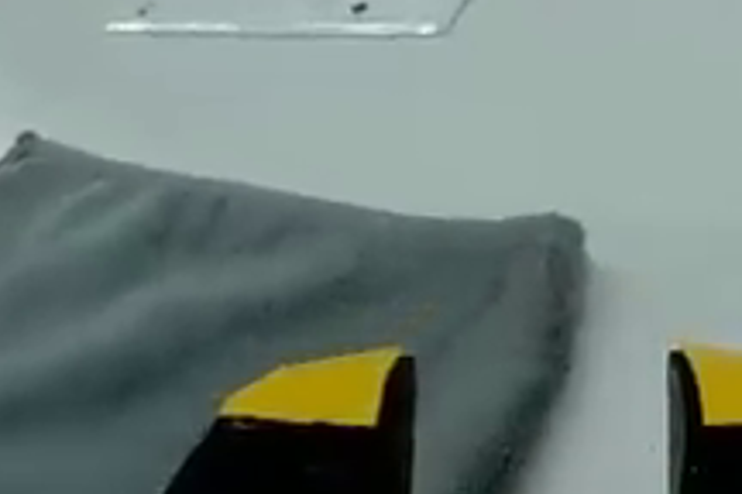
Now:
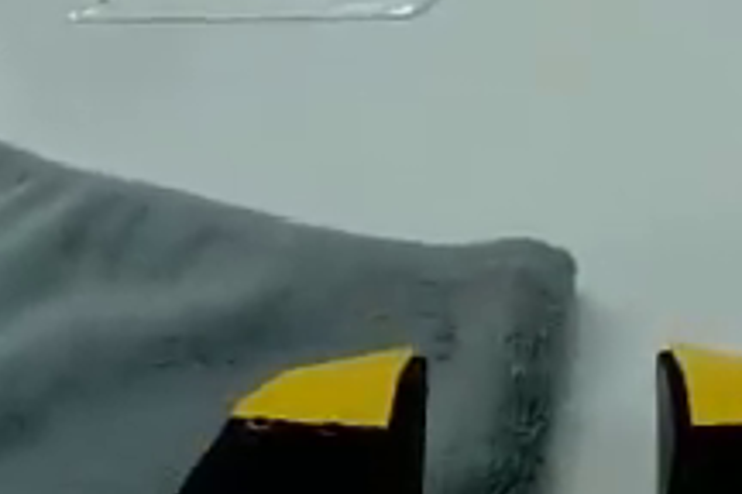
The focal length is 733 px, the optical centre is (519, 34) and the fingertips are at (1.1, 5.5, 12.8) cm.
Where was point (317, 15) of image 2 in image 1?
[346, 32]
